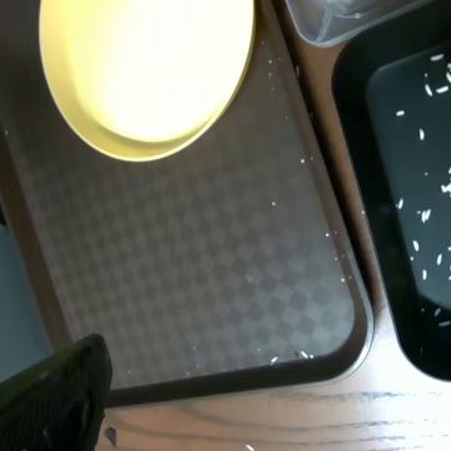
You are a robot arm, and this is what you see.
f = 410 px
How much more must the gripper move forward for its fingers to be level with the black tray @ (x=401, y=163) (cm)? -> 16.4 centimetres
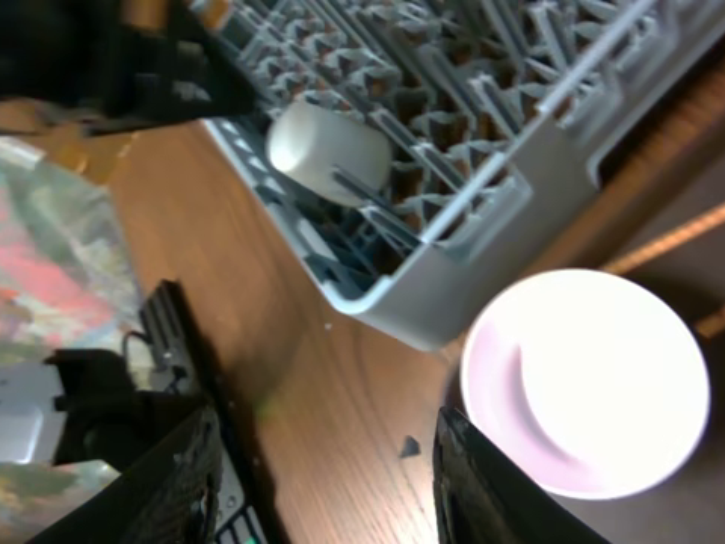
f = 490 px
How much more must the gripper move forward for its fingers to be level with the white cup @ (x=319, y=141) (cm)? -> 30.4 centimetres
